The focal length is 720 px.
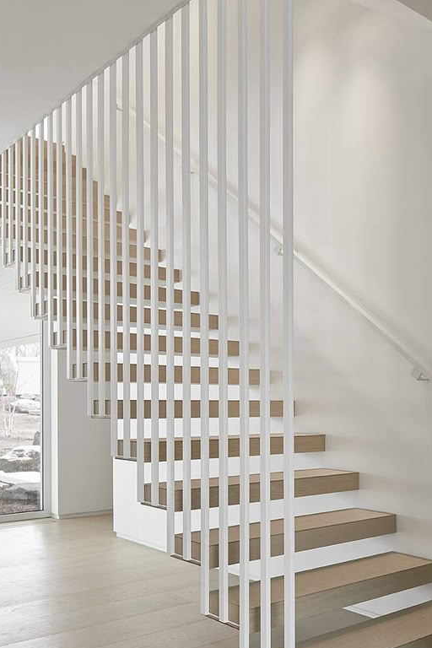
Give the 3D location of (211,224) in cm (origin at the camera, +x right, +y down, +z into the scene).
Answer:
(-3, -65, 475)

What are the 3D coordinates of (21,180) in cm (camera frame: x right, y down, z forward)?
(-128, -94, 478)

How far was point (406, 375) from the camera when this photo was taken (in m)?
3.37

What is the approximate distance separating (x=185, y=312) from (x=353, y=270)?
1225 millimetres

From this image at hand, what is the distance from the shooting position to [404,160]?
3457mm

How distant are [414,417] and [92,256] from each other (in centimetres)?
177

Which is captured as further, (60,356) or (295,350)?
(60,356)

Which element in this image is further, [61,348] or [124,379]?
[61,348]

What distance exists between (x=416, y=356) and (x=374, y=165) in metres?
1.00

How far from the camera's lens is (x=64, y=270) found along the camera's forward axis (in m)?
4.22

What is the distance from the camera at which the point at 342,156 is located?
12.4 ft

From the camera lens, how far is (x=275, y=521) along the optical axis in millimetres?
3164

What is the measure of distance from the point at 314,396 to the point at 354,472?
498mm

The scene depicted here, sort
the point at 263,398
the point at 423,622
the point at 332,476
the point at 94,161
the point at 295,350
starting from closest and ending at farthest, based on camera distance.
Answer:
the point at 263,398 → the point at 423,622 → the point at 332,476 → the point at 295,350 → the point at 94,161

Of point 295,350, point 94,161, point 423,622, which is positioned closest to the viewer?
point 423,622

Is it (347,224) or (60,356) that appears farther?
(60,356)

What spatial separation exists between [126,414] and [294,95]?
7.06ft

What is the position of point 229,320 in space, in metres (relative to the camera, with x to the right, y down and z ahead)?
(0.09, -0.02, 4.64)

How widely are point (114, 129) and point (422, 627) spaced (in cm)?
257

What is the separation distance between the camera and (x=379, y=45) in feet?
11.9

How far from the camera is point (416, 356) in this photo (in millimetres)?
3318

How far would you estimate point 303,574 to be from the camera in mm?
2936

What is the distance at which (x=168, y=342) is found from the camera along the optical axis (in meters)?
2.94
